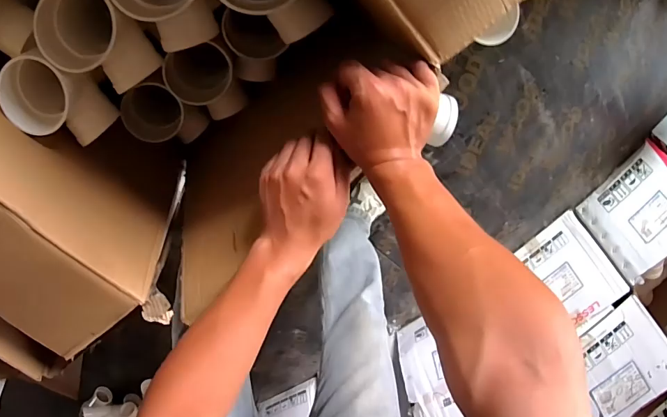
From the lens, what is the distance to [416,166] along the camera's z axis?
1.273ft

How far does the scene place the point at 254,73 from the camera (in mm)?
709

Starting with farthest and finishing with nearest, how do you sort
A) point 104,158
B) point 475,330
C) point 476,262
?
point 104,158 > point 476,262 > point 475,330

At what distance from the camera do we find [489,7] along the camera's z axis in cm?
35.6

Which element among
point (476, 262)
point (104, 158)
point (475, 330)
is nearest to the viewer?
point (475, 330)

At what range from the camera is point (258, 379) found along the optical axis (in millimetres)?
1605

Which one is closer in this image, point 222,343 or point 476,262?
point 476,262

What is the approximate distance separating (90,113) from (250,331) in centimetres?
40.5

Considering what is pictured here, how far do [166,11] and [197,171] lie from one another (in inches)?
15.90

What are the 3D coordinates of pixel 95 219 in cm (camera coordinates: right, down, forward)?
(-32.7, 1.9, 52.4)

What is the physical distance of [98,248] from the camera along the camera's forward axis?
0.506 meters

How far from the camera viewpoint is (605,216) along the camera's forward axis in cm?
106.9

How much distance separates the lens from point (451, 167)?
3.481 ft

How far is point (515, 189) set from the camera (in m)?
1.122

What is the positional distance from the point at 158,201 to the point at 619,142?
1.233 metres

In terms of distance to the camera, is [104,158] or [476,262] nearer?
[476,262]

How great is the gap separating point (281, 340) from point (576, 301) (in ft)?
3.068

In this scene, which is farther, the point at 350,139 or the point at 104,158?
the point at 104,158

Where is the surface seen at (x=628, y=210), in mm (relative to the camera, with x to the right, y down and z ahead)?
(857, 21, 1020)

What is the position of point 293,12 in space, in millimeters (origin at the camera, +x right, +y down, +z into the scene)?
(-47, -247, 499)

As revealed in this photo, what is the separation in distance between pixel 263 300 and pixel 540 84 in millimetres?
890

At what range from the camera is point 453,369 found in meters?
0.247

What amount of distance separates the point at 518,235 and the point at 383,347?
2.532 feet
